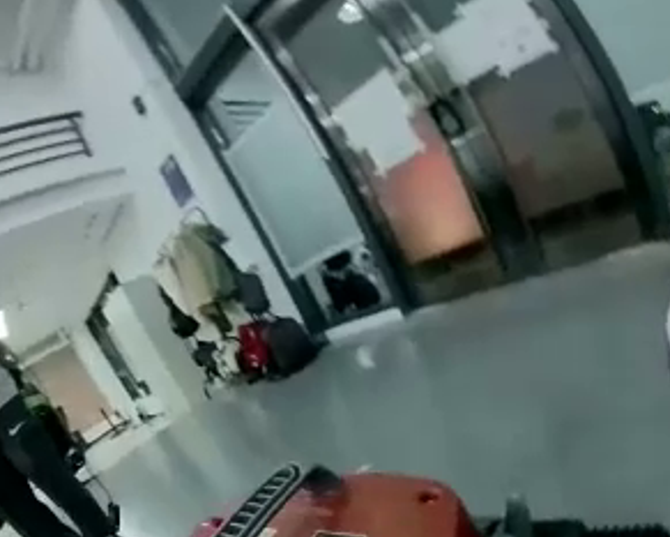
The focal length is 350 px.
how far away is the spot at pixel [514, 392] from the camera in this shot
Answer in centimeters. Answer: 102.6 centimeters
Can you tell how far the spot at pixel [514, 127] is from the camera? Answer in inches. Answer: 80.1 inches
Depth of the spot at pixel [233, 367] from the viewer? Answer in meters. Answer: 2.956 meters
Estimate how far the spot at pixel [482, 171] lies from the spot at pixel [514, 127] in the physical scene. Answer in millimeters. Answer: 316 millimeters
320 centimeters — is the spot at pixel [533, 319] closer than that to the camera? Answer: yes
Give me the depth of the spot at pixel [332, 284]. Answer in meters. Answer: 3.034 meters
